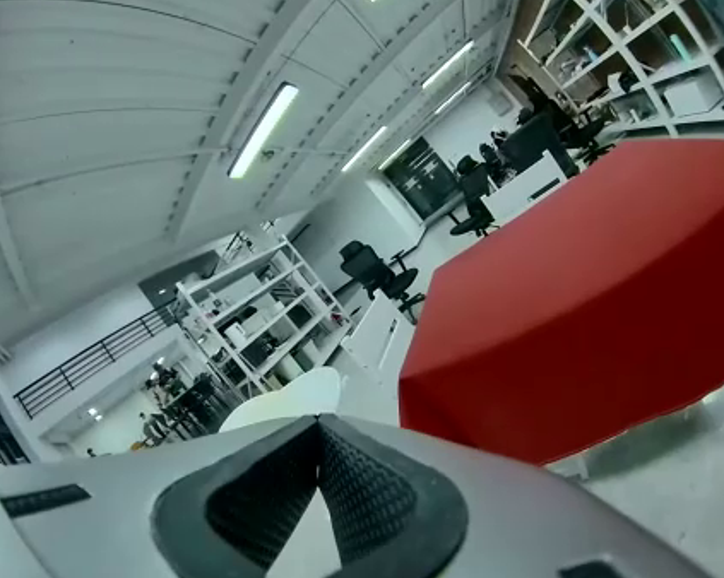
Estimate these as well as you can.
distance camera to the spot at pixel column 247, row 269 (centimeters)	320.1
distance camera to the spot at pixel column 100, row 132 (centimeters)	106.4
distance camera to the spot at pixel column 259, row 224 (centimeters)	409.4
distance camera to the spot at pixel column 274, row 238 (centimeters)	398.1
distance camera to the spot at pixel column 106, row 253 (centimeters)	203.0
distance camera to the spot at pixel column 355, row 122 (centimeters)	401.2
